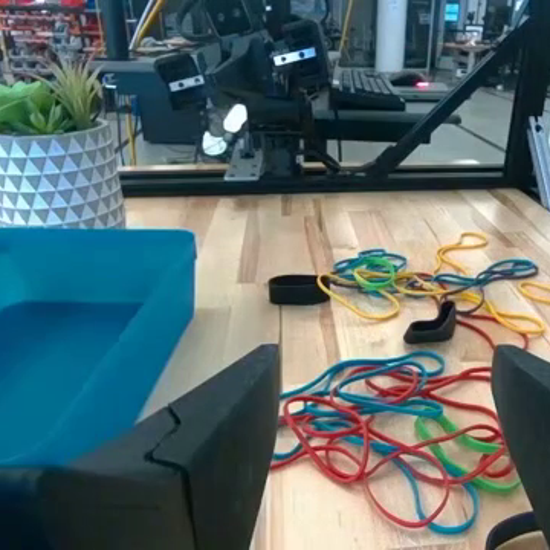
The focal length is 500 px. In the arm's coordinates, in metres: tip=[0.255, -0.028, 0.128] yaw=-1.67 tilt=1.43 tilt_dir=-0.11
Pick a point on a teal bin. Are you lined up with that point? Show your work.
Teal bin: at (14, 338)
Spot straight below the gripper: below the image
Offset right in the image ≈ -0.217 m
Offset up in the image ≈ 0.170 m
Image right, in the arm's axes = (cos(yaw), sin(yaw)) = (cos(-1.67), sin(-1.67)) = (-0.099, -0.995)
Image up, in the arm's axes = (-sin(yaw), cos(yaw)) = (0.995, -0.099)
Move = offset right · image right + offset up · image up = -0.217 · (-0.099, -0.995) + 0.170 · (0.995, -0.099) = (0.191, 0.199) m
Goal = tip + move = (0.255, -0.028) + (0.191, 0.199) = (0.446, 0.171) m
Length of the move = √(0.191² + 0.199²) = 0.276 m
Lined up (within 0.02 m)? 0.276 ≥ 0.02, so no
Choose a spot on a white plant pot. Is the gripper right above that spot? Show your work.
White plant pot: at (49, 173)
Spot straight below the gripper: below the image
Offset right in the image ≈ -0.263 m
Offset up in the image ≈ 0.332 m
Image right, in the arm's axes = (cos(yaw), sin(yaw)) = (cos(-1.67), sin(-1.67)) = (-0.099, -0.995)
Image up, in the arm's axes = (-sin(yaw), cos(yaw)) = (0.995, -0.099)
Move = offset right · image right + offset up · image up = -0.263 · (-0.099, -0.995) + 0.332 · (0.995, -0.099) = (0.356, 0.229) m
Goal = tip + move = (0.255, -0.028) + (0.356, 0.229) = (0.611, 0.201) m
Length of the move = √(0.356² + 0.229²) = 0.423 m
Lined up (within 0.02 m)? 0.423 ≥ 0.02, so no
